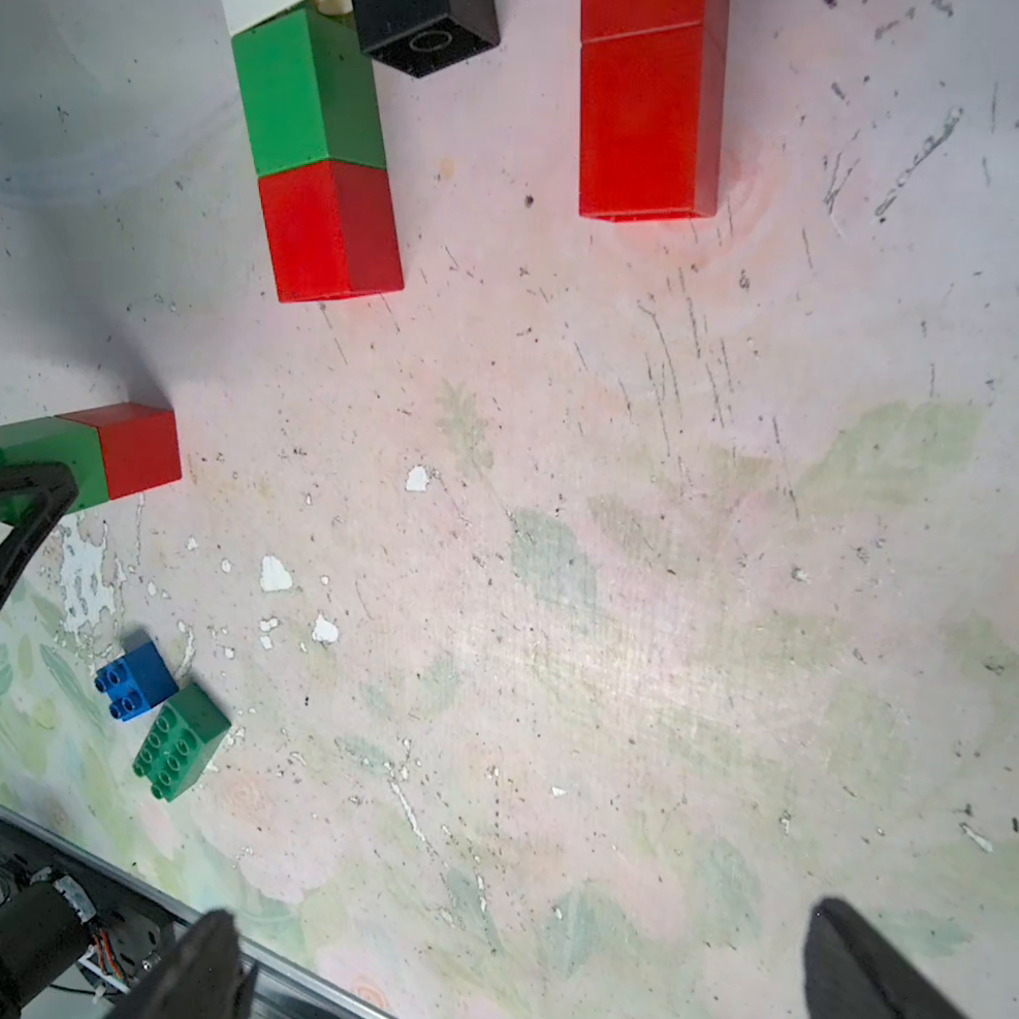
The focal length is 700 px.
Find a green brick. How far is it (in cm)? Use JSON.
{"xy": [301, 64], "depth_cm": 22.0}
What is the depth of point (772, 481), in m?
0.226
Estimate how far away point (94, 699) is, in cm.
44.2
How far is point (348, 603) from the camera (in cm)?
32.2
